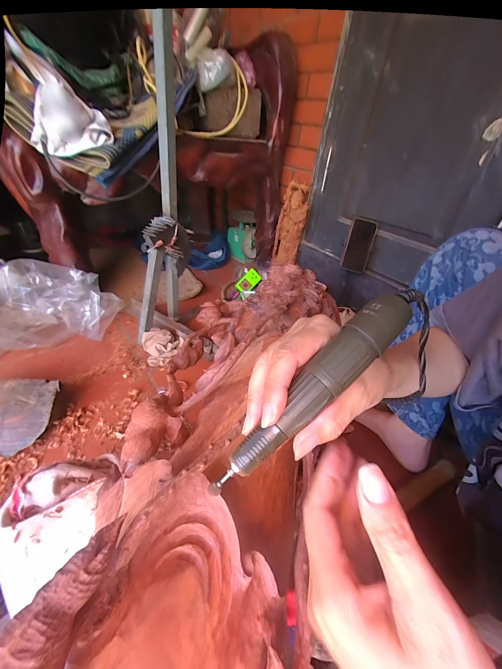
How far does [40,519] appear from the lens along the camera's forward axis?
0.280m

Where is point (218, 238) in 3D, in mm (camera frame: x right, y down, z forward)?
(-144, -425, 1179)

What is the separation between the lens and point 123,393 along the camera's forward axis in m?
0.621

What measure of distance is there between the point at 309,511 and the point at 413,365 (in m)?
0.169

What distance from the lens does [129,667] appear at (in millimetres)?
129

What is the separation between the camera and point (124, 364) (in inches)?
26.89

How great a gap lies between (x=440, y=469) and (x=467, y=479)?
0.651ft

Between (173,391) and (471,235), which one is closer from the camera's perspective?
(173,391)

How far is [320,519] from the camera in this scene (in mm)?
155

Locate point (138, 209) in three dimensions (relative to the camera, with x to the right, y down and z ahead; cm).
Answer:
(-54.7, -60.8, 130.4)

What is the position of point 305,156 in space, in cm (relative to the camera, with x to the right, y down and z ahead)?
(18.6, -60.7, 91.1)

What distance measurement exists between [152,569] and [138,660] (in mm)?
35

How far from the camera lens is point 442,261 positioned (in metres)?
0.454

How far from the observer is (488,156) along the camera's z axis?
591mm

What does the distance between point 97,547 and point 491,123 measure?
90.7 centimetres

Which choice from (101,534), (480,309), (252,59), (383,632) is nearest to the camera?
(383,632)

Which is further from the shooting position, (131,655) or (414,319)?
(414,319)

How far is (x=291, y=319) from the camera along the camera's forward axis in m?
0.460

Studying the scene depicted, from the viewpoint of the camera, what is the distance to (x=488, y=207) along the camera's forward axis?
2.093 ft

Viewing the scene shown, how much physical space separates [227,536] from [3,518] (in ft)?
0.884

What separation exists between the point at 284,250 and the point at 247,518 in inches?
38.97

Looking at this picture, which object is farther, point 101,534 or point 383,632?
point 101,534

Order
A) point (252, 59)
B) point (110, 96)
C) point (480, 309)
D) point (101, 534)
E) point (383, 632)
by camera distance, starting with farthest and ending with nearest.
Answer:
point (252, 59)
point (110, 96)
point (480, 309)
point (101, 534)
point (383, 632)
